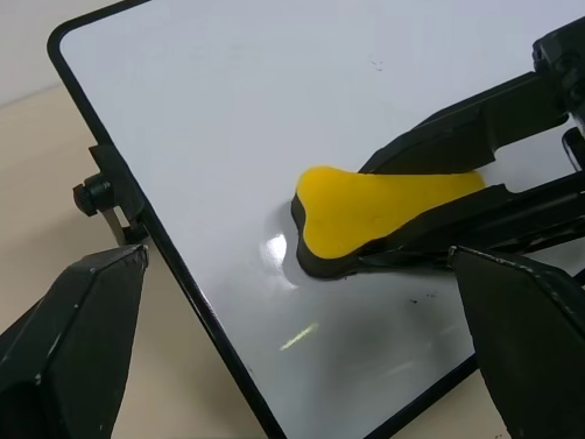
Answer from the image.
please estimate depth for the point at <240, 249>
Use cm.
I'd estimate 16.4 cm.
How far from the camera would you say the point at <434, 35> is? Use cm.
Approximately 21.5 cm.
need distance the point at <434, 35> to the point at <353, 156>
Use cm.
About 7.8 cm apart.
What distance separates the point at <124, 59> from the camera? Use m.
About 0.181 m.
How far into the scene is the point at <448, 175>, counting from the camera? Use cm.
It's about 16.9 cm away.
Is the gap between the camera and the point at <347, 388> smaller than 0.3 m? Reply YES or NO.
YES
